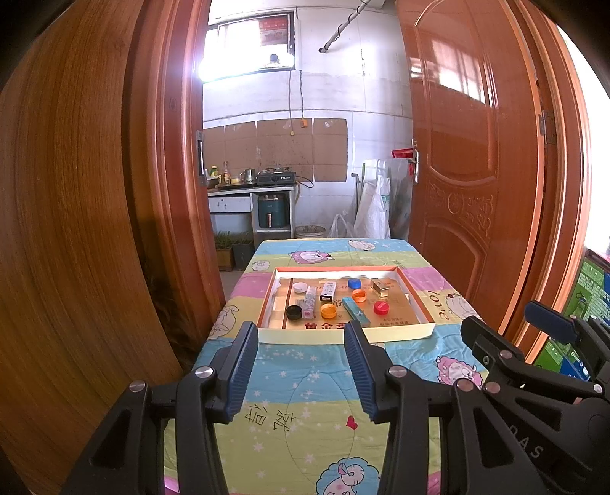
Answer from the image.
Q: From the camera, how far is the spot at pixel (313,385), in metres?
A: Somewhere near 0.287 metres.
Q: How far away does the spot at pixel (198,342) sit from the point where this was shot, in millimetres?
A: That's 352 millimetres.
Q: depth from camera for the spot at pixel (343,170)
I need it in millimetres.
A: Close to 2154 millimetres.
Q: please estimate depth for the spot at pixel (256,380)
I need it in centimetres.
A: 29.2 centimetres or so.
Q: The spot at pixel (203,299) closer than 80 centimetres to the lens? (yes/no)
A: Yes.
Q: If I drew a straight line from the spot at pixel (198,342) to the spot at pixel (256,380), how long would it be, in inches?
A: Roughly 5.1 inches.
